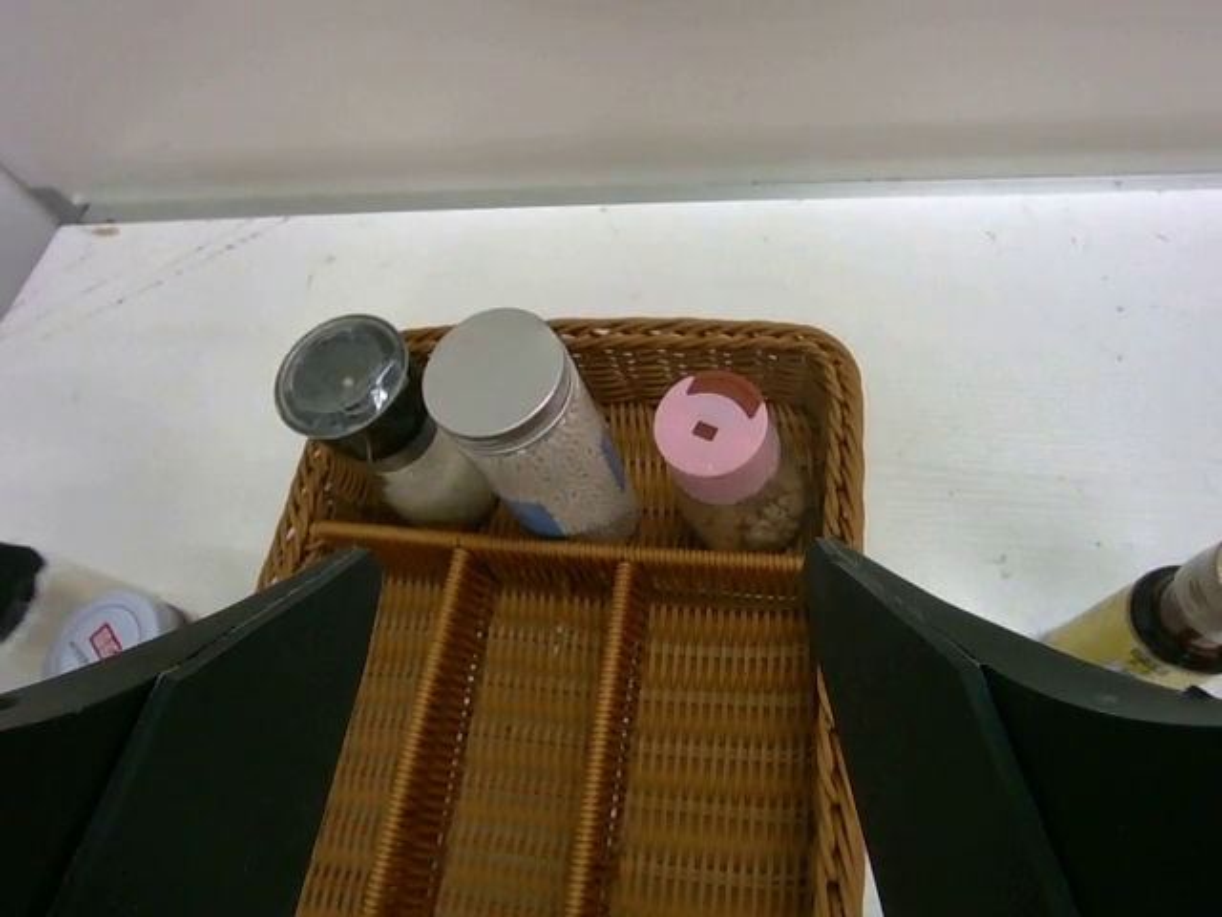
Tell me the width of the grey-lidded jar at [506, 392] in the real world.
about 5.2 centimeters
What's the z-distance of the grey-lidded jar at [506, 392] from the camera?
about 27.9 centimeters
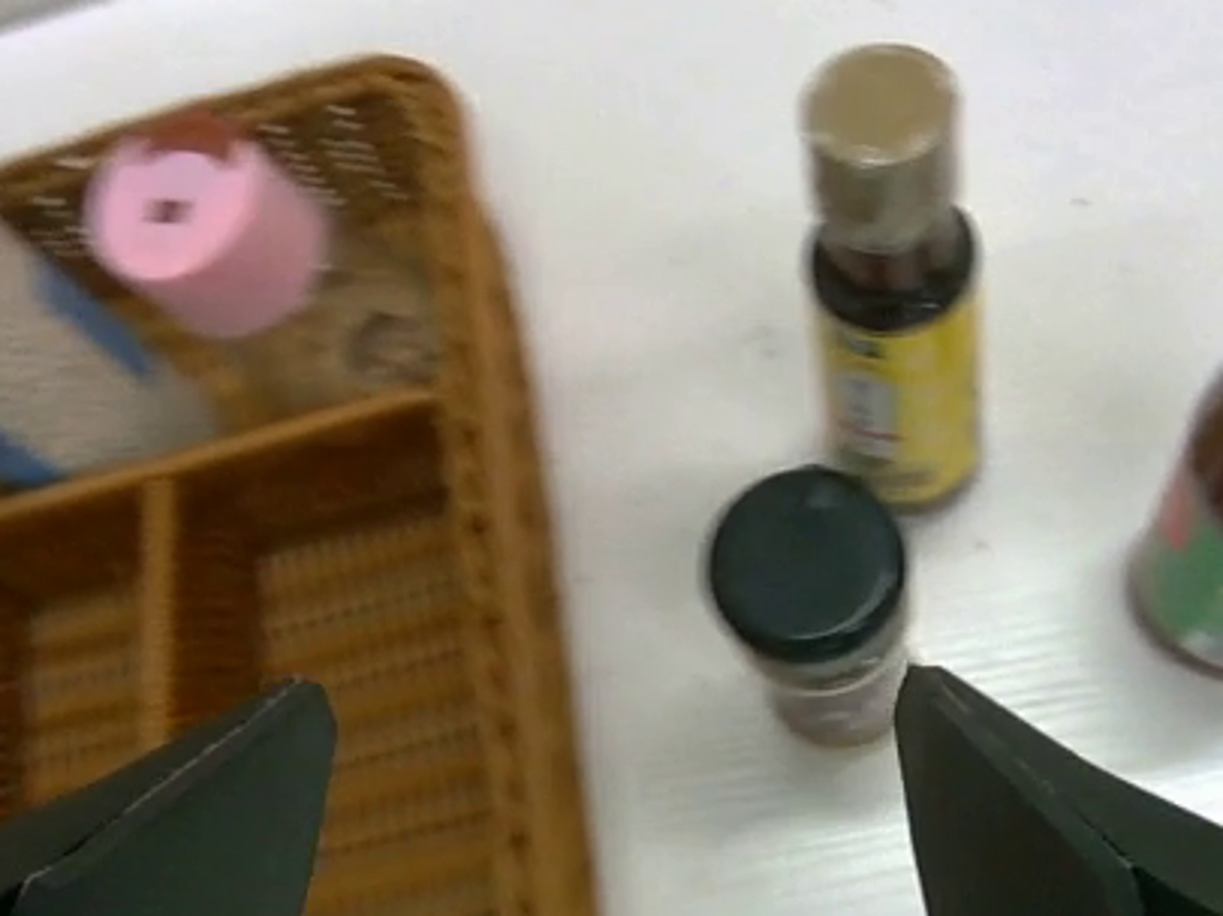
Tell me the width of the yellow-labelled bottle at [896, 254] in the real world.
about 3.5 centimeters
What's the z-distance of the yellow-labelled bottle at [896, 254] from the camera?
about 23.1 centimeters
